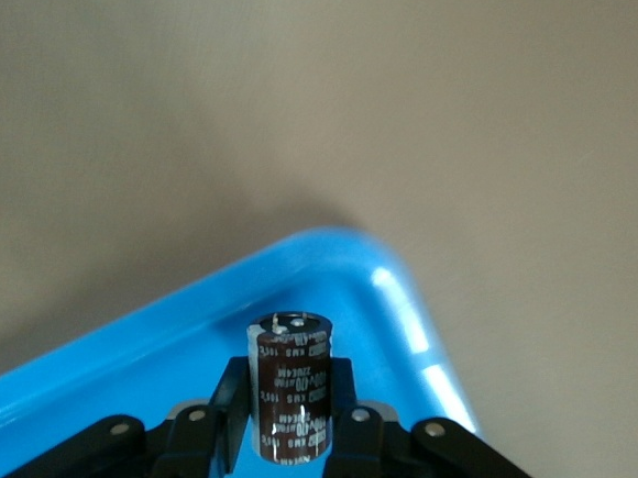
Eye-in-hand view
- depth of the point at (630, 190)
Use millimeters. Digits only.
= 203
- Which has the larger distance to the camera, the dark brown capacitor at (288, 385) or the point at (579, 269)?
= point at (579, 269)
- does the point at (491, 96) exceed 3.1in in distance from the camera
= Yep
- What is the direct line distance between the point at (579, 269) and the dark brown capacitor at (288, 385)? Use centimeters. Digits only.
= 15.6
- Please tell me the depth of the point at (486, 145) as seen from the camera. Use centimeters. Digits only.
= 19.4
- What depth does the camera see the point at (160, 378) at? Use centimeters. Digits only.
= 19.6
